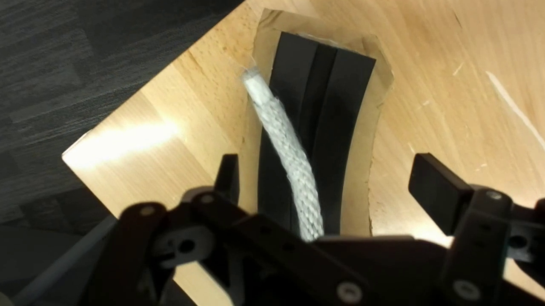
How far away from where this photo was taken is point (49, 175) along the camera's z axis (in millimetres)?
1360

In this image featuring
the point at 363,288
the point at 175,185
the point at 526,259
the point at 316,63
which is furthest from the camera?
the point at 175,185

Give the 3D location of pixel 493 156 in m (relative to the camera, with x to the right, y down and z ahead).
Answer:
(0.190, 0.006, 0.271)

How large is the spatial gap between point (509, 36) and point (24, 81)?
5.082 ft

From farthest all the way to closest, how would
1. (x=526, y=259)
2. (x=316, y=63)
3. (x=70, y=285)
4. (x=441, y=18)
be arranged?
(x=70, y=285), (x=441, y=18), (x=316, y=63), (x=526, y=259)

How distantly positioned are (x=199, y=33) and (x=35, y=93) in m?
0.735

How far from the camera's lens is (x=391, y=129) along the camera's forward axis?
275 mm

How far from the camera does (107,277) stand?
0.253 feet

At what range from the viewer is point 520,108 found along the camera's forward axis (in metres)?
0.256

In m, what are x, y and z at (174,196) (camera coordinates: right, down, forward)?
(-0.104, 0.049, 0.322)

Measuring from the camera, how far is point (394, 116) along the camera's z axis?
27.1 cm

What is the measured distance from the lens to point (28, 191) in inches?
55.19

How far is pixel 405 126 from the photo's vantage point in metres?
0.273

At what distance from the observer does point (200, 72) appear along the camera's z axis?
0.279 meters

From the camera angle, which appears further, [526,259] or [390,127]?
[390,127]

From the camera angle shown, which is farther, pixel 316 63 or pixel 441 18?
pixel 441 18

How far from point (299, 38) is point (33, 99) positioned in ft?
4.750

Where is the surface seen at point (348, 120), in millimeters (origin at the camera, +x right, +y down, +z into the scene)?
(49, -19, 210)

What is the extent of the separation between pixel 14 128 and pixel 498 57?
1.659 m

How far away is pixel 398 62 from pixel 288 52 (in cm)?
10.9

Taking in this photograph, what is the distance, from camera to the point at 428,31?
0.814 ft

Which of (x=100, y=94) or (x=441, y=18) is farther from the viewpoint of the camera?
(x=100, y=94)

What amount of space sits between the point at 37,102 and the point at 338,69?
145.7 centimetres
